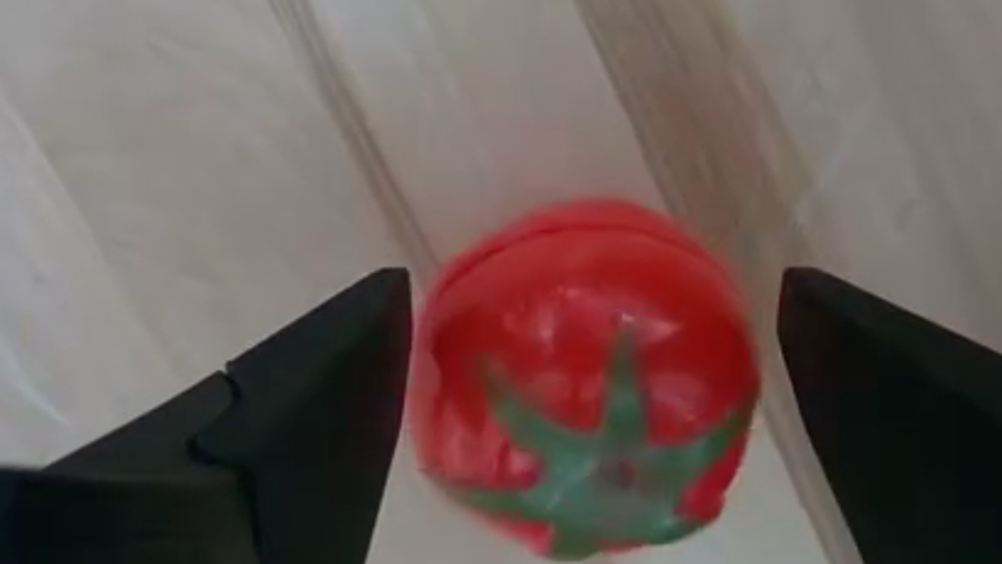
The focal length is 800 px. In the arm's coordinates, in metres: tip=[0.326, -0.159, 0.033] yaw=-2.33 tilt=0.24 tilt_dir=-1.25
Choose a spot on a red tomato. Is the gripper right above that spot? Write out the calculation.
Red tomato: at (581, 371)
Where the gripper would land: (601, 306)
Error right in the image: about -0.003 m
Error up in the image: about -0.010 m
Image right, in the arm's axes = (cos(yaw), sin(yaw)) = (cos(-2.33), sin(-2.33)) = (-0.688, -0.725)
Image up, in the arm's axes = (-sin(yaw), cos(yaw)) = (0.725, -0.688)
Move = error right * image right + error up * image up = -0.003 * (-0.688, -0.725) + (-0.010) * (0.725, -0.688) = (-0.005, 0.009) m
Goal = tip + move = (0.326, -0.159) + (-0.005, 0.009) = (0.321, -0.150) m
Length of the move = sqrt((-0.005)^2 + 0.009^2) = 0.010 m
Lined up (within 0.02 m)? 0.010 < 0.02, so yes
